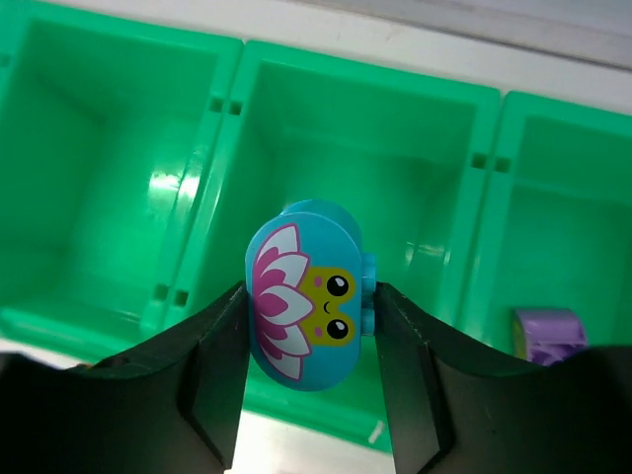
<question>To get my fingers lined up with the purple lego, which way and how far do I move sideways (centimeters)? Tell me briefly.</question>
<answer>12.6 cm right, more or less.</answer>
<question>How much approach distance remains between the fingertips and the purple lego (centimeters)? Tell me briefly.</question>
<answer>About 1.4 cm along the axis.</answer>
